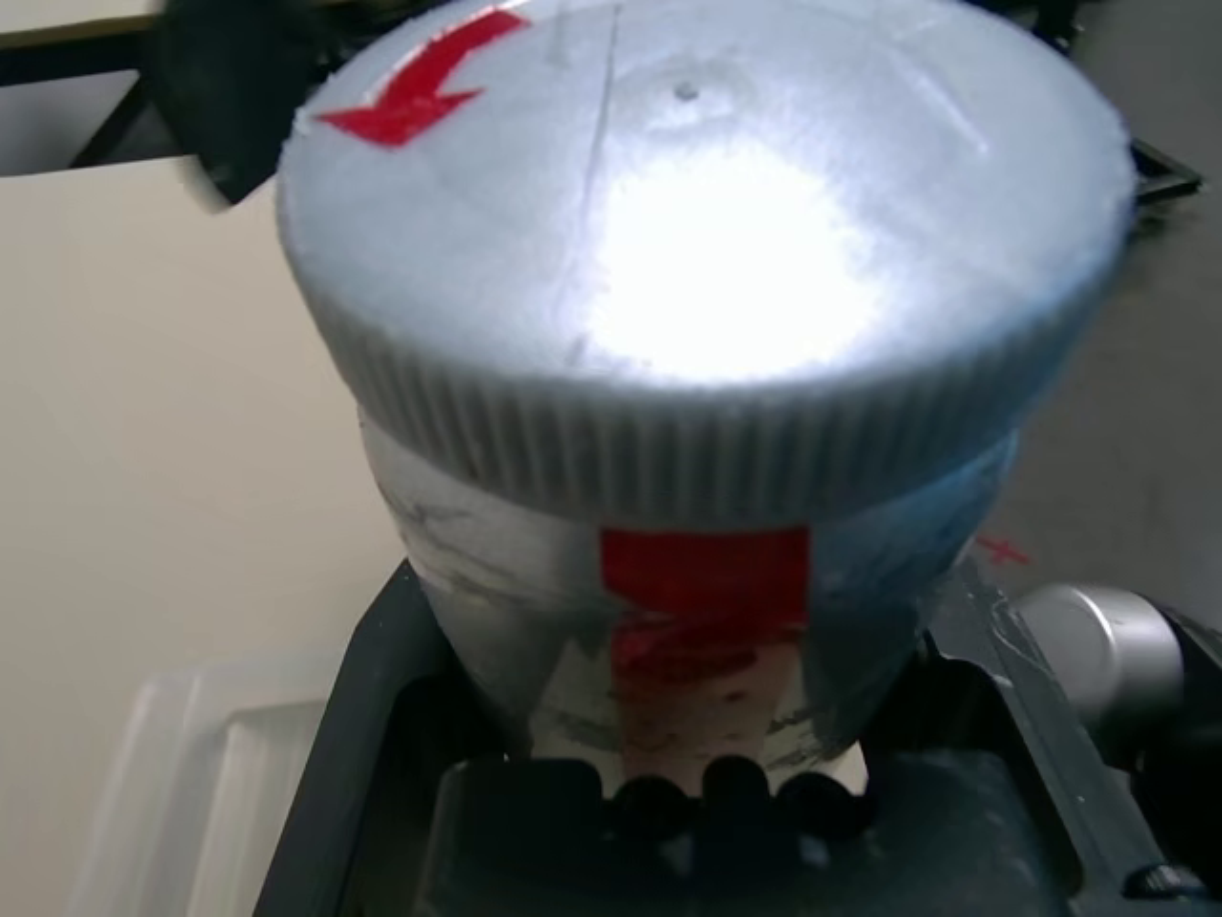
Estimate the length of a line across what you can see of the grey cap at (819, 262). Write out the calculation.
Physical size ~ 5.5 cm
Opposite edges: (291, 262), (1112, 262)
Size in the image = 1112 - 291 = 821 px
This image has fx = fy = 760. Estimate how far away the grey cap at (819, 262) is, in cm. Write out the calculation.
Depth = focal length * physical size / size in the image = 760 * 5.5 / 821 = 5.1 cm
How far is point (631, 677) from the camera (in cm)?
6.6
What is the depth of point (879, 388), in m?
0.045
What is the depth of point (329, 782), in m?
0.071
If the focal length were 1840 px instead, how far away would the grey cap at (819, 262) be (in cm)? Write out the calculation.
Depth = focal length * physical size / size in the image = 1840 * 5.5 / 821 = 12.3 cm
